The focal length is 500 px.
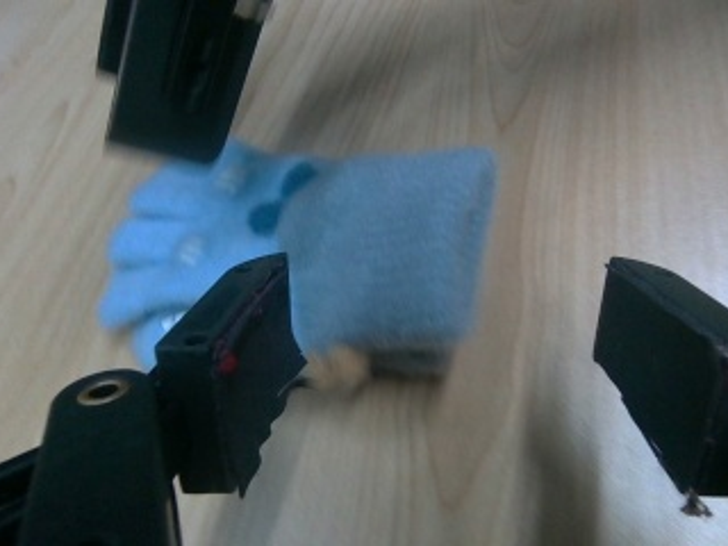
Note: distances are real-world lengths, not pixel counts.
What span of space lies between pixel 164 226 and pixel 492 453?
0.409 ft

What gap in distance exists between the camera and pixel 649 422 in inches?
3.20

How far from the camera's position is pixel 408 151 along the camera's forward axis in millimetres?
183

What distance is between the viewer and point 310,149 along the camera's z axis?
0.650ft

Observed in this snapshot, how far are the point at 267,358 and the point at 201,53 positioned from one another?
0.226ft

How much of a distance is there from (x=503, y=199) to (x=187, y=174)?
4.24 inches

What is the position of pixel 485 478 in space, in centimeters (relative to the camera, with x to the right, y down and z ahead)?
(3.0, 5.1, 12.0)

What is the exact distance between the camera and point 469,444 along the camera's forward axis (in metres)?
0.125

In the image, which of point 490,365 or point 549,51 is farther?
point 549,51

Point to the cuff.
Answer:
(408, 262)

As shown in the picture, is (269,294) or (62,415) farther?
(269,294)

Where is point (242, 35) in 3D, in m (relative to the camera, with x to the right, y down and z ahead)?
(-0.026, -0.052, 0.110)

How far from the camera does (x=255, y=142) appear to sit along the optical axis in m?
0.209

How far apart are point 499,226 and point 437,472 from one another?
77 millimetres

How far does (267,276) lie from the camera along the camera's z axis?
0.090m

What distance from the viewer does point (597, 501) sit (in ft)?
0.364

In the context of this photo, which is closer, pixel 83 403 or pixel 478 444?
pixel 83 403

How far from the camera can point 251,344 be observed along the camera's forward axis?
81 millimetres
